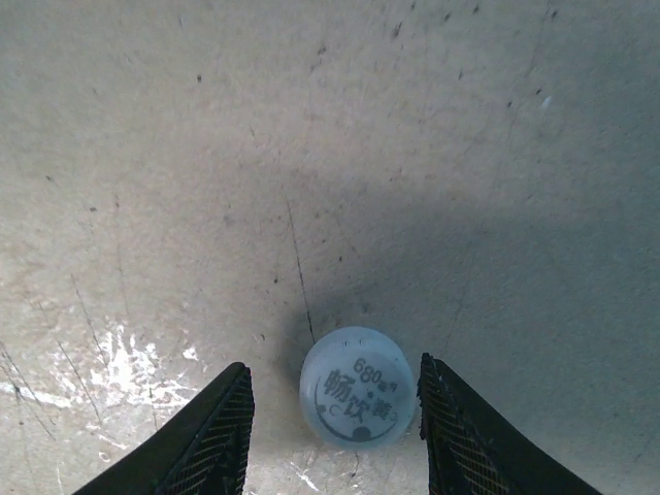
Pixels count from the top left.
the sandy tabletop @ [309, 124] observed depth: 110 mm
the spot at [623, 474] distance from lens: 112 mm
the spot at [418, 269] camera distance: 110 mm
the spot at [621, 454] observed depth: 112 mm
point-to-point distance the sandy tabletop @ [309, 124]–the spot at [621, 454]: 126 mm
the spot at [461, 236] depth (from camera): 110 mm
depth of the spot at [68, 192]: 110 mm
